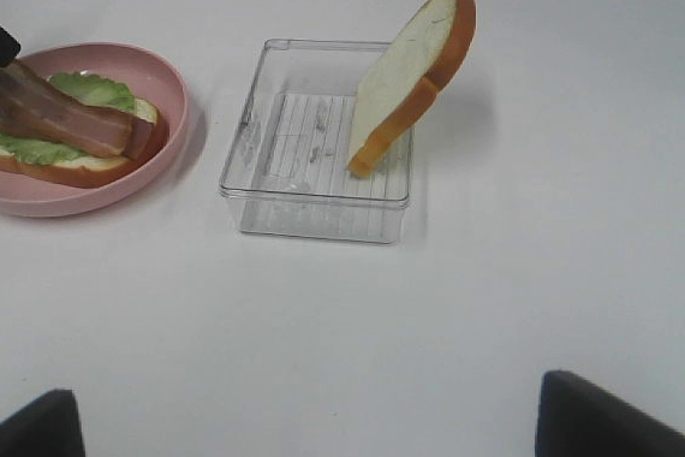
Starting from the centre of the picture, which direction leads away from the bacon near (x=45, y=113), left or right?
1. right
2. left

1. right

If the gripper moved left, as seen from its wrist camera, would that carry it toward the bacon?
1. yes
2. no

1. yes

